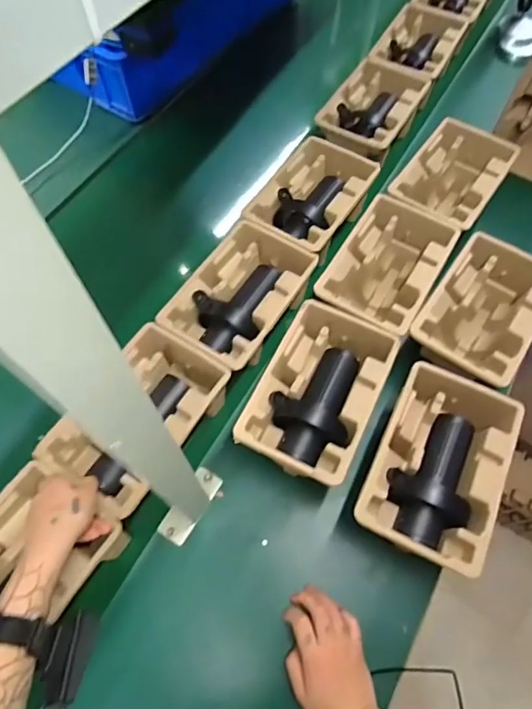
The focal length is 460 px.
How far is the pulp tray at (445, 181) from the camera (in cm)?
81.2
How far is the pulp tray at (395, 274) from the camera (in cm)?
73.1
